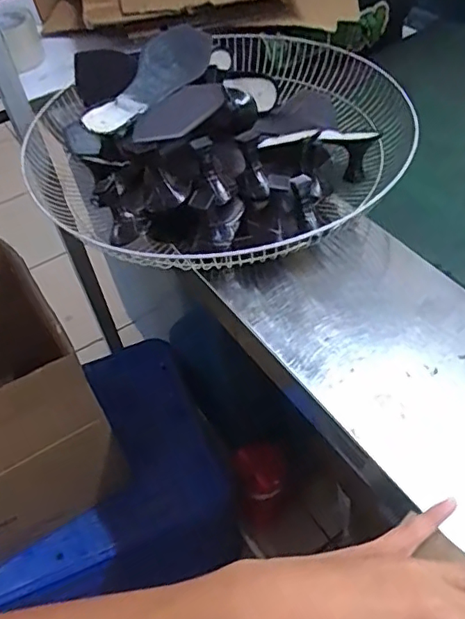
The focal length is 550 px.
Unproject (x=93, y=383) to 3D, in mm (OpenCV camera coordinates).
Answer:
(-270, 145, 1082)

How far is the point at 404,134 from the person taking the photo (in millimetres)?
597

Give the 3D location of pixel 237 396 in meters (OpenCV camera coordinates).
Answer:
(0.009, 0.155, 0.981)

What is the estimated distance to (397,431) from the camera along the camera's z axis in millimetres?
446

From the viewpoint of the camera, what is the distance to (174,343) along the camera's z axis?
1152mm

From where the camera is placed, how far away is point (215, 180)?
53.5 centimetres

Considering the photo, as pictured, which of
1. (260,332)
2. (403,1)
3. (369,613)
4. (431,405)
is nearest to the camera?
(369,613)

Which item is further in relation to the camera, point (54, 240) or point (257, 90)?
point (54, 240)

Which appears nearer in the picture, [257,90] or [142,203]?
[142,203]

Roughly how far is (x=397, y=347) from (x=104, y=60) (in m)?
0.488

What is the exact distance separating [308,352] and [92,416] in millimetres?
389

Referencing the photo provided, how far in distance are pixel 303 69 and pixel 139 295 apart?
85.7 cm

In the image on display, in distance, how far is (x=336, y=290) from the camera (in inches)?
21.34

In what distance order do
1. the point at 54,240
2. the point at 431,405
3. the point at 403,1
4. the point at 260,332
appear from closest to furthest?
1. the point at 431,405
2. the point at 260,332
3. the point at 403,1
4. the point at 54,240

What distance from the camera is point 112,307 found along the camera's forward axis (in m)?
1.485

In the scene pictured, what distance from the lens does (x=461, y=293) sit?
54.2cm

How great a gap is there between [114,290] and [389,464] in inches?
43.48

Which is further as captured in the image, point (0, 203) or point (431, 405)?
point (0, 203)

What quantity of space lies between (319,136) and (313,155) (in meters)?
0.022

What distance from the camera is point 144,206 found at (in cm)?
55.6

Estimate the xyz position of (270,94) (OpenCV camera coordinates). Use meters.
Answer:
(0.049, -0.279, 0.715)

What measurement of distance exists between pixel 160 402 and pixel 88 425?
0.272 meters

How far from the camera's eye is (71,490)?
85.9 centimetres
